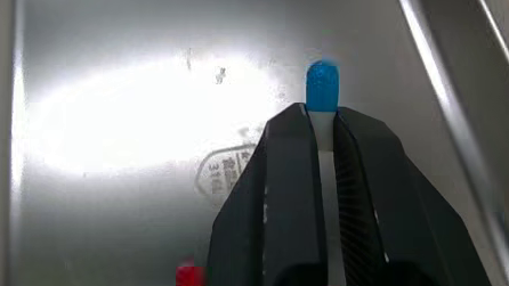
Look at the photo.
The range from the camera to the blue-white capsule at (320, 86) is 0.093 m.
